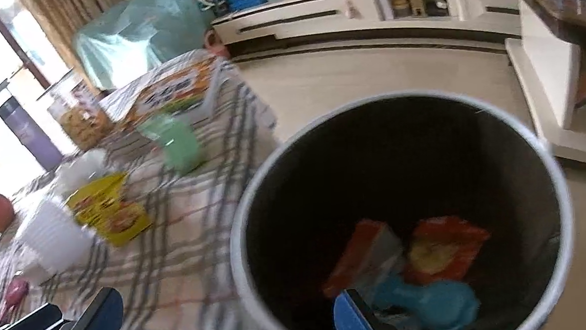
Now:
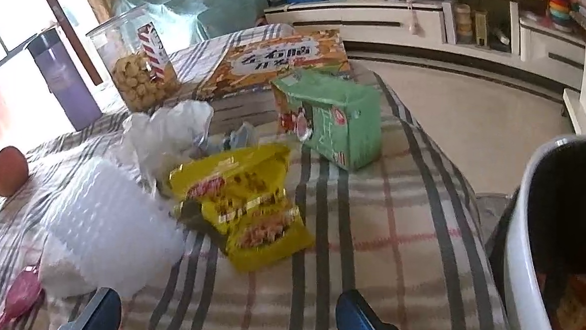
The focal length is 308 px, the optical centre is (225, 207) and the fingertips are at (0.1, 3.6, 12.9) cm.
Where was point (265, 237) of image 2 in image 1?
[124, 224]
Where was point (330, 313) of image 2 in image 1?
[154, 262]
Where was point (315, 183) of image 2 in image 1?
[159, 188]
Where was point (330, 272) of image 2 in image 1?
[155, 239]
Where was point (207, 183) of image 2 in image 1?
[83, 201]
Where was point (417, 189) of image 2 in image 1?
[209, 179]
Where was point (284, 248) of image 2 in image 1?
[136, 229]
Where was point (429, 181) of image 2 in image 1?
[219, 172]
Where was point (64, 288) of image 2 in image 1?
[37, 277]
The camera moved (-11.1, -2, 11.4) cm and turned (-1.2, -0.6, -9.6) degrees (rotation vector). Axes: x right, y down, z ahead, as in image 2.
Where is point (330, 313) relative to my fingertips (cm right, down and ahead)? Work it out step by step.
Same point in image 1: (154, 262)
Lens distortion: too large to triangulate
Depth by eye ≈ 12.9 cm
Right of the camera ≈ 4.8 cm
Down from the camera ≈ 4.8 cm
From the fingertips = (right, down, depth) - fingertips = (4.8, 4.8, 12.9) - (0.1, 3.6, 12.9) = (4.7, 1.2, 0.0) cm
Between the fingers? maybe
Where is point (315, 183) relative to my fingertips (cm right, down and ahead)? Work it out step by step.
Same point in image 1: (159, 188)
Lens distortion: small
With the camera's turn undone = (159, 188) rotated by (1.2, 0.6, 9.6) degrees = (167, 171)
Shift in x = 167 - 315 = -148 px
Pixels from centre = 167 - 225 = -58 px
Depth = (focal length · move right - pixels from centre · move ahead) / shift = (308 · (-11.1) - (-58) · 11.4) / (-148) = (-3418.8 - (-661.2)) / (-148) = -2757.6 / (-148) = 18.6 cm
Right of the camera ≈ 5.6 cm
Down from the camera ≈ -1.5 cm
From the fingertips = (right, down, depth) - fingertips = (5.6, -1.5, 18.6) - (0.1, 3.6, 12.9) = (5.5, -5.1, 5.7) cm
Between the fingers? no
